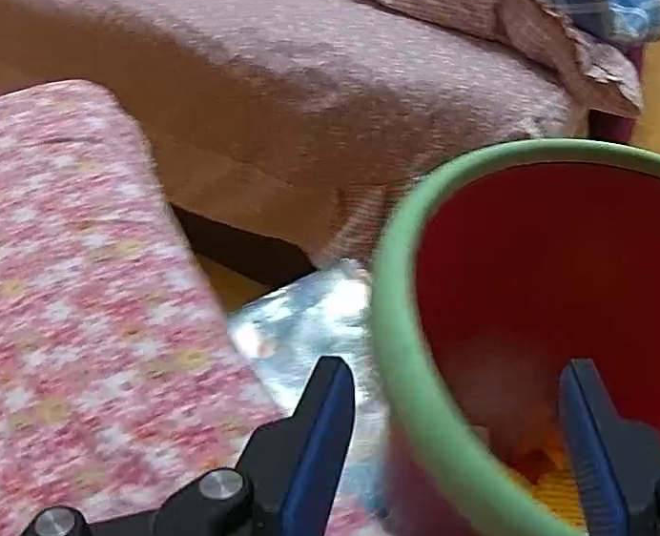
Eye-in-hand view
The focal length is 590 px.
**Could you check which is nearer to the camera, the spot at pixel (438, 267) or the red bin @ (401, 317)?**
The red bin @ (401, 317) is nearer.

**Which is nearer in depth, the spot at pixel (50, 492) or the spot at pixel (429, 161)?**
I'd say the spot at pixel (50, 492).

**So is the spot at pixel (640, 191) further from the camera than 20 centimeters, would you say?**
yes

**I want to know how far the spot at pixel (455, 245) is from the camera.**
I'd estimate 29.7 centimeters.

